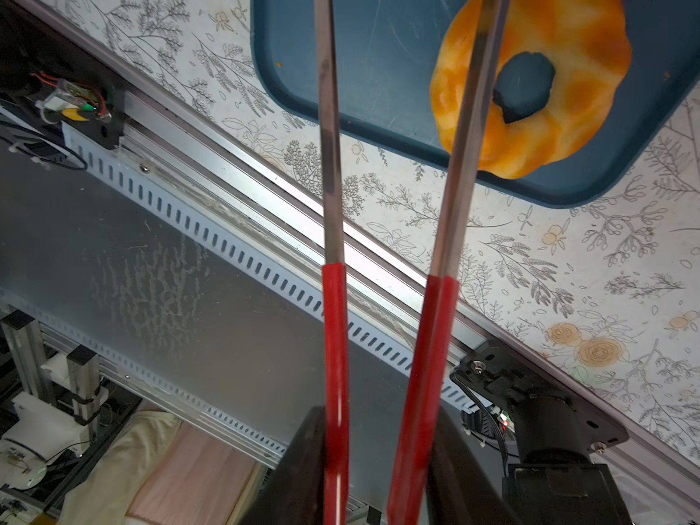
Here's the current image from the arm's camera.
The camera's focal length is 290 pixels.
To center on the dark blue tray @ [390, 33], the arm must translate right.
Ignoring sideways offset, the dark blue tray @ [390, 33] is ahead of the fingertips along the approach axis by 17.4 cm.
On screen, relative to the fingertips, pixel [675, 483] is lower.
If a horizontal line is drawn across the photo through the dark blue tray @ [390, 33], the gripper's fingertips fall below it.
